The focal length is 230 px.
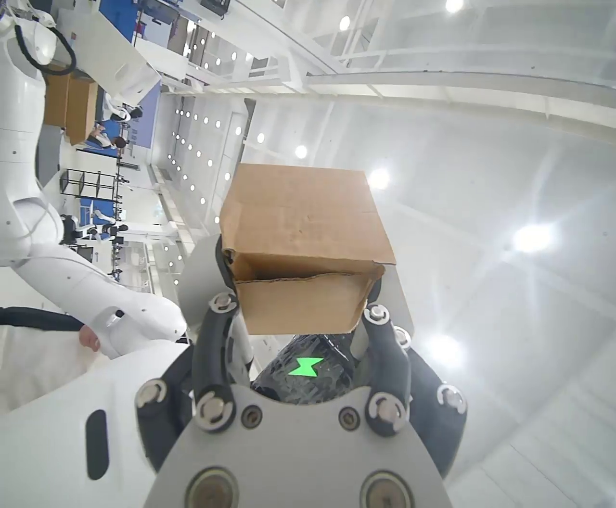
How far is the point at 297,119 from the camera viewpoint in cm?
755.1

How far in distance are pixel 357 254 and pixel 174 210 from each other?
9295mm

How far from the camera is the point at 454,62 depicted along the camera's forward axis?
444.5 cm

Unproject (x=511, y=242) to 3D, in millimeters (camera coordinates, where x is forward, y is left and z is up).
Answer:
(4105, -3938, 272)

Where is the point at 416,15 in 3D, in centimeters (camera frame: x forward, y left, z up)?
(506.1, -281.0, 586.3)

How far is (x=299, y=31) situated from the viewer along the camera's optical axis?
600.9 centimetres

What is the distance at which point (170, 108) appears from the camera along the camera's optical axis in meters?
7.715

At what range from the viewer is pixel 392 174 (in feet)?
19.273

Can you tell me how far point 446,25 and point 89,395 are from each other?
7741 millimetres

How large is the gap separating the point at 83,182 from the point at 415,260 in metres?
8.177

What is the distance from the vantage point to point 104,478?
0.189 m

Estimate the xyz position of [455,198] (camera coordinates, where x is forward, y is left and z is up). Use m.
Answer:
(4.823, -3.320, 1.261)

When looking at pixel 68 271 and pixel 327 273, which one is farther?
pixel 68 271

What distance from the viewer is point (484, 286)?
14.608 ft

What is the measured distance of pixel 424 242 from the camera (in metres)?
5.362

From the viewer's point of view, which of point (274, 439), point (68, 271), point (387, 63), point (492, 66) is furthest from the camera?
point (387, 63)

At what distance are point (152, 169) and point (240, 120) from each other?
353.6cm

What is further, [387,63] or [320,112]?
[320,112]

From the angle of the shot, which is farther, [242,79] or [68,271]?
[242,79]

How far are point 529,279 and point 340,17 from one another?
8.215 m

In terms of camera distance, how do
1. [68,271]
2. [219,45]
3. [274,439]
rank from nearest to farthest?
[274,439]
[68,271]
[219,45]

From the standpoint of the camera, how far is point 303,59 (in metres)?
6.540

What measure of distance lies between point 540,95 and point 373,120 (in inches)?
146.85
